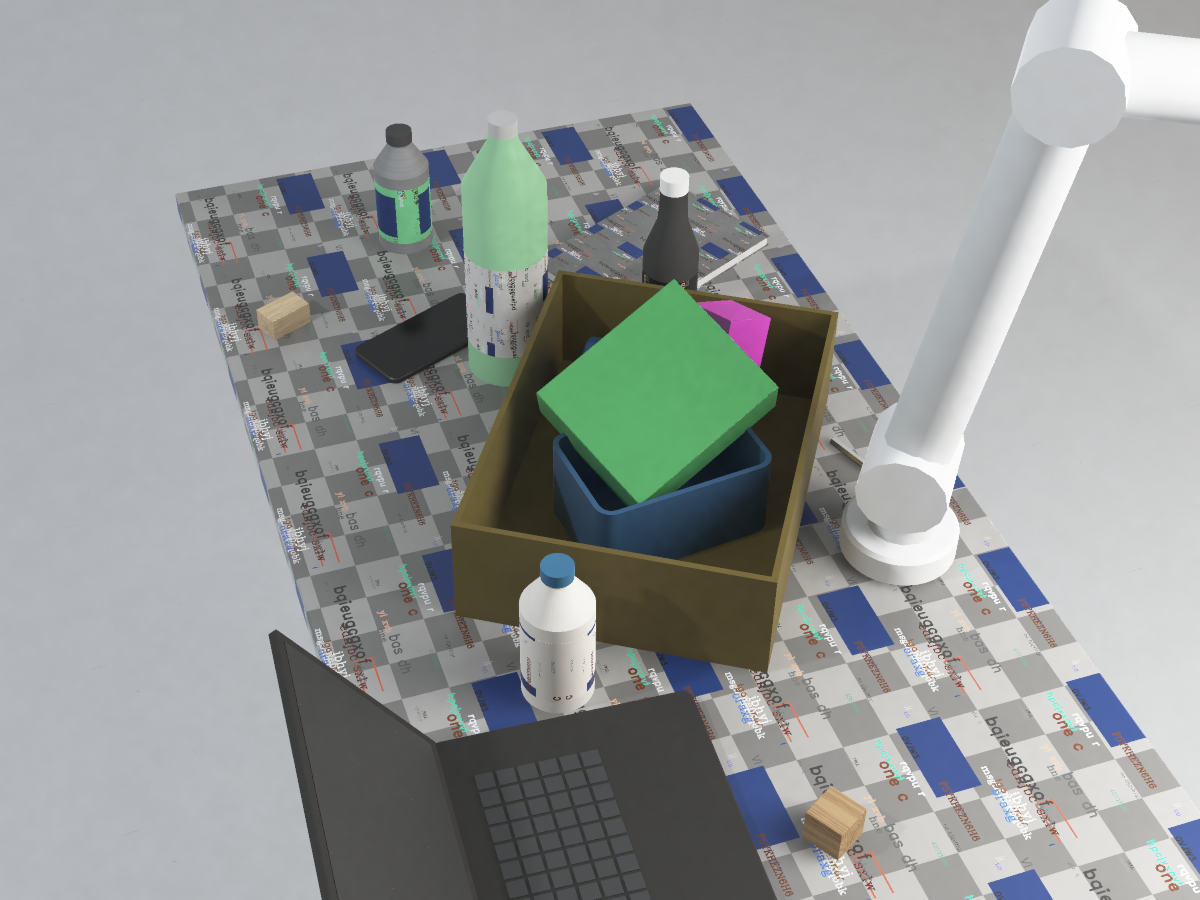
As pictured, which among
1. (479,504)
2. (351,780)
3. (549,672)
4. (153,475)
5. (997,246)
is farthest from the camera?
(153,475)

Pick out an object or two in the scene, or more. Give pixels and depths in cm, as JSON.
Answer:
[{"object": "box", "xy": [657, 397], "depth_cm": 178.2}, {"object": "bottle", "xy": [402, 193], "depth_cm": 212.8}]

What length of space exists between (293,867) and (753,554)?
95.3 cm

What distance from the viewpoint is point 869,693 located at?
1.69 meters

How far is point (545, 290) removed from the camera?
1957 mm

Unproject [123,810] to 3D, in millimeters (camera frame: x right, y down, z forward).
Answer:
(-648, 490, 2511)

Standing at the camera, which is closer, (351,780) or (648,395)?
(351,780)

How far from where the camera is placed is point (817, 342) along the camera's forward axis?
1.94m

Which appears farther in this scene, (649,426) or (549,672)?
(649,426)

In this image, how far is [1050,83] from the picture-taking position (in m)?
1.41

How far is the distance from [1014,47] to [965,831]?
283.0 centimetres

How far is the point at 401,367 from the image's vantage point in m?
2.02

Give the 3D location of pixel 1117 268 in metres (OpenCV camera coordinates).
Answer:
(0.970, -0.340, 3.461)

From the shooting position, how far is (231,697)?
8.731 feet

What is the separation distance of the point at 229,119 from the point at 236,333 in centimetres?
185.5

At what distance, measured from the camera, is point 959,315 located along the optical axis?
1593mm

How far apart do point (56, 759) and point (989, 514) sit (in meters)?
1.47

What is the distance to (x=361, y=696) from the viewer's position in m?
1.55
